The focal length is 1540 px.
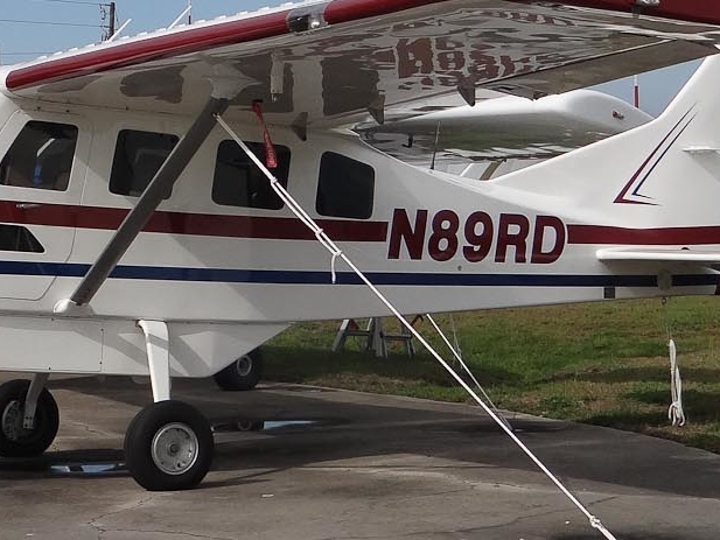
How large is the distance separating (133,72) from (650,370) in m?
9.72

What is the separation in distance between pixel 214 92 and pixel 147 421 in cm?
223

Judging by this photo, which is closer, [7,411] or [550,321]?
[7,411]

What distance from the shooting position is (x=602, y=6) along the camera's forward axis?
288 inches

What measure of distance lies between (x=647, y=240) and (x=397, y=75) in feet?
13.0

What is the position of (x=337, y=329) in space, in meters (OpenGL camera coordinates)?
(-0.36, -0.93, -24.28)

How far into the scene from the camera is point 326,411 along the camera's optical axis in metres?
15.0

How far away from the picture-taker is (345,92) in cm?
1043

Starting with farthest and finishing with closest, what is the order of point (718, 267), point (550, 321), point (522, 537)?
1. point (550, 321)
2. point (718, 267)
3. point (522, 537)

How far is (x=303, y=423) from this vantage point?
13.9 meters

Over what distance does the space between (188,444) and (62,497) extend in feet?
2.99

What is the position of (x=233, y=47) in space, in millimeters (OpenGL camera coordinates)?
(-741, 1313, -9020)

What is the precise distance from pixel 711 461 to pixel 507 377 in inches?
240

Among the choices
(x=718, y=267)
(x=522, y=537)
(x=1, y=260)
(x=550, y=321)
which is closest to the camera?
(x=522, y=537)

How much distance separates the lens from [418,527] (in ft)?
29.1

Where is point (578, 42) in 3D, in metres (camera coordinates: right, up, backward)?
(1.21, 1.27, -8.70)

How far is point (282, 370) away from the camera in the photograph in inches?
741

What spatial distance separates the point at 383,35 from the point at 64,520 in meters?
3.38

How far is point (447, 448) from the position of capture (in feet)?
40.2

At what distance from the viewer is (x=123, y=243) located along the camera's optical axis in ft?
33.7

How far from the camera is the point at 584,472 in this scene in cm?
1089

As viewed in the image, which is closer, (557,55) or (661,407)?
(557,55)
